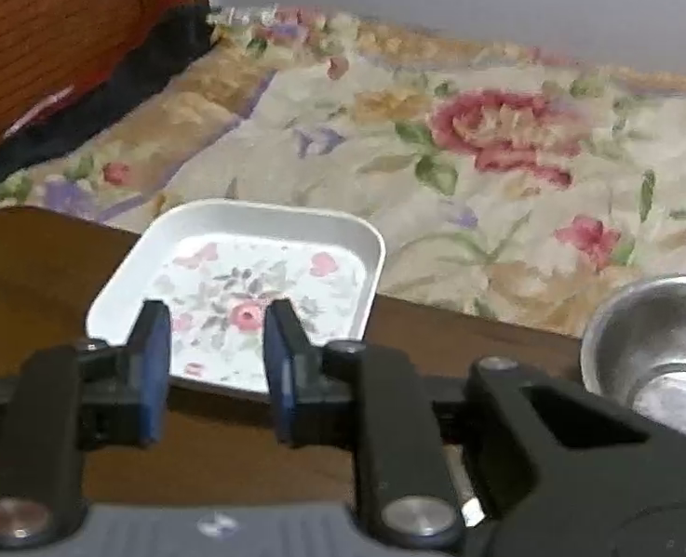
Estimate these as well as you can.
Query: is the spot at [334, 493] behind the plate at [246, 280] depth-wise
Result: no
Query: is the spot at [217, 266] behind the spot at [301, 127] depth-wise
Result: no
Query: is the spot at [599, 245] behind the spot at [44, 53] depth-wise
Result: no
